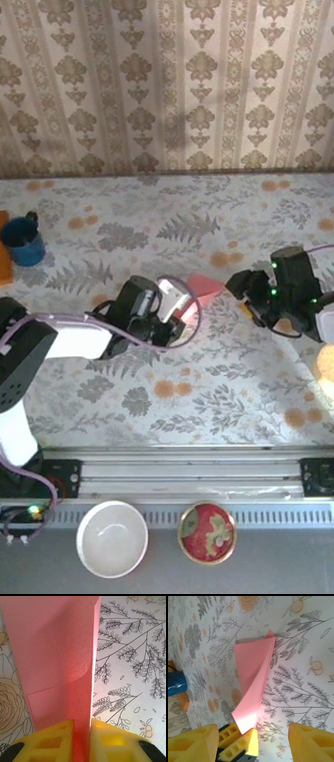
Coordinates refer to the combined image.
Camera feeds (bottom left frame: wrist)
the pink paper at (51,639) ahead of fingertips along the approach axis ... 0.049 metres
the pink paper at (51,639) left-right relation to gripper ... left
